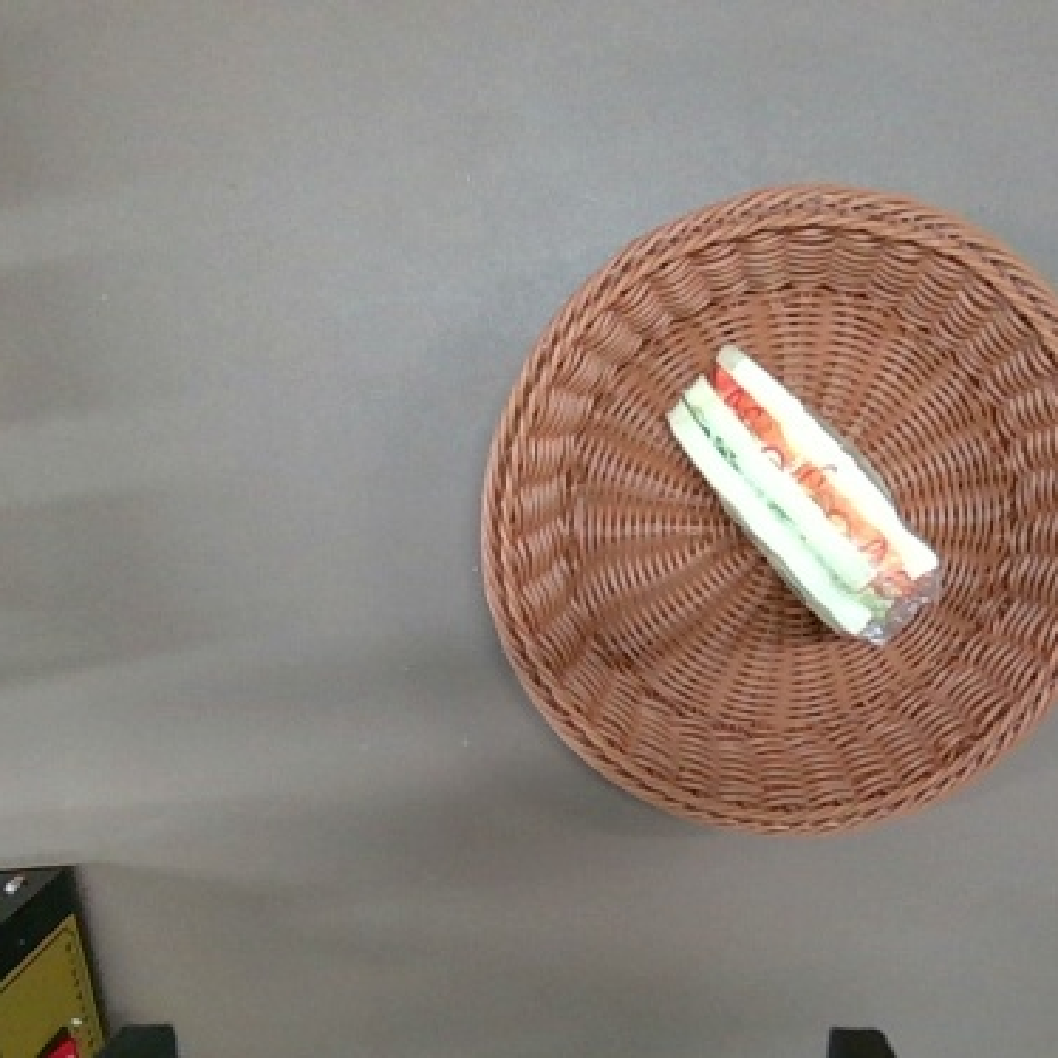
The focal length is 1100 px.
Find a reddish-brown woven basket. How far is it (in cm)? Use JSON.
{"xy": [589, 570], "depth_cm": 54.8}
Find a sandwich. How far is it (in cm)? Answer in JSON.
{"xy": [801, 496], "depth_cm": 45.7}
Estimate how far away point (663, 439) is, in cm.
53.0
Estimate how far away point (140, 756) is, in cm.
58.5
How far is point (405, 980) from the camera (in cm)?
61.7
